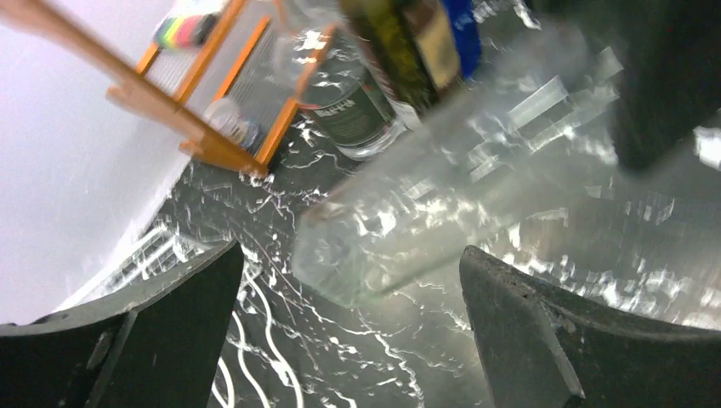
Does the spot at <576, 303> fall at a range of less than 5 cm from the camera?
no
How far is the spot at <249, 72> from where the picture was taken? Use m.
0.597 m
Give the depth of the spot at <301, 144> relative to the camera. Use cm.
50.4 cm
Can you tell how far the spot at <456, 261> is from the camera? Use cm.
34.5 cm
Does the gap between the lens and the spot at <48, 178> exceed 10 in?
yes
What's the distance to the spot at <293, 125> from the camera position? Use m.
0.528 m
